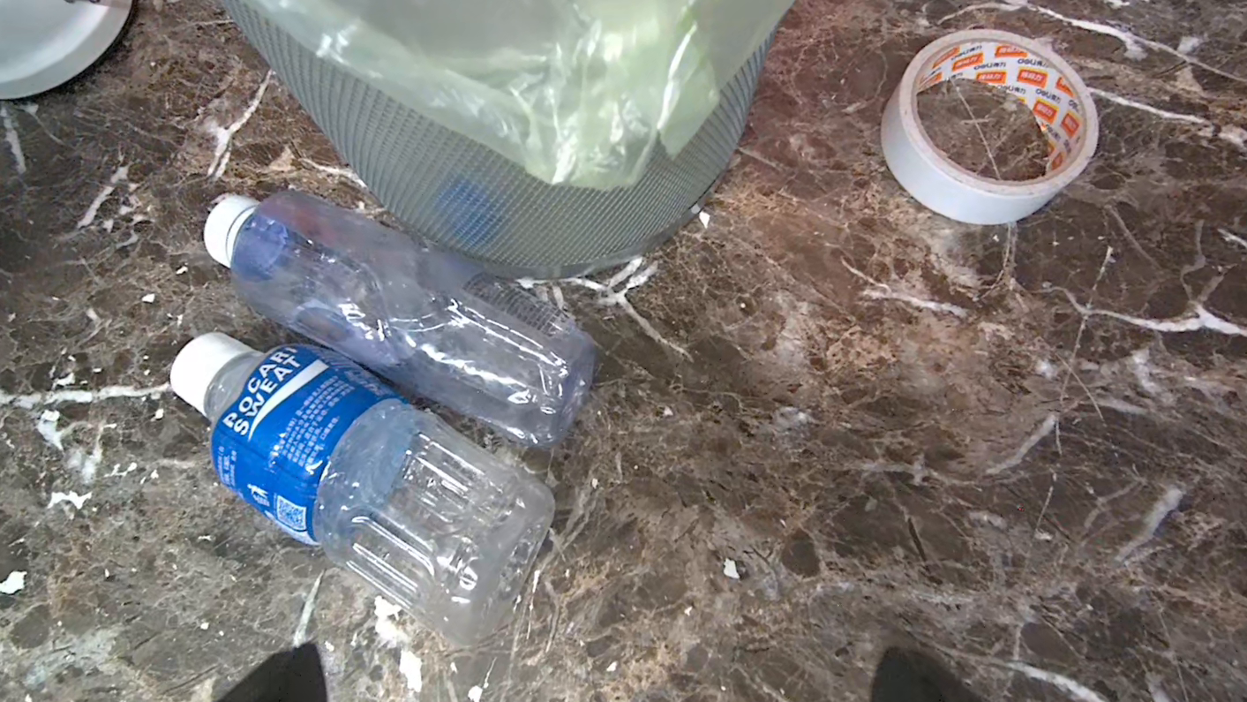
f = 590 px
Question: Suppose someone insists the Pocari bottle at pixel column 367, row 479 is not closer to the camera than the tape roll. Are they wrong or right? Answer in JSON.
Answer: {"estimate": "wrong"}

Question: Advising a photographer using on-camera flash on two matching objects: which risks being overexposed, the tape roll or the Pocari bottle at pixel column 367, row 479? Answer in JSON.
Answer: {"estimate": "the Pocari bottle"}

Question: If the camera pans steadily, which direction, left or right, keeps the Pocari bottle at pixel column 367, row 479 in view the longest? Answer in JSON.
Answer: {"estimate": "left"}

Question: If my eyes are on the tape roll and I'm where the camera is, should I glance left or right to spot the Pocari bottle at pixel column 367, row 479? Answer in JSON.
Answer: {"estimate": "left"}

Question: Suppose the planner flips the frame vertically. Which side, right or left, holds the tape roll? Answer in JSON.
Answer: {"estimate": "right"}

